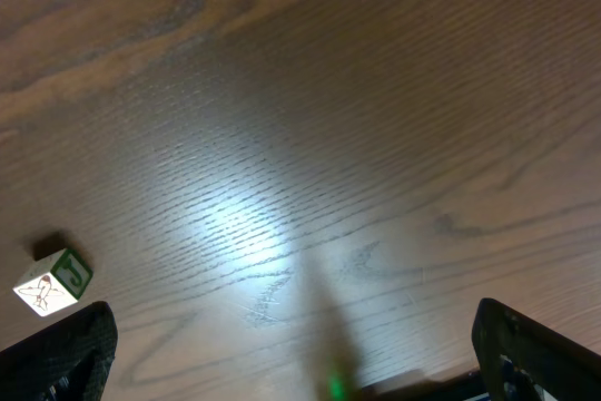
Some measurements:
The block at <51, 287> — how far ahead of the fingertips along the approach axis? [centimeters] Just the number. 12.1
Left/right offset of the block at <51, 287> with respect to the end effector? [centimeters] left: 15.9
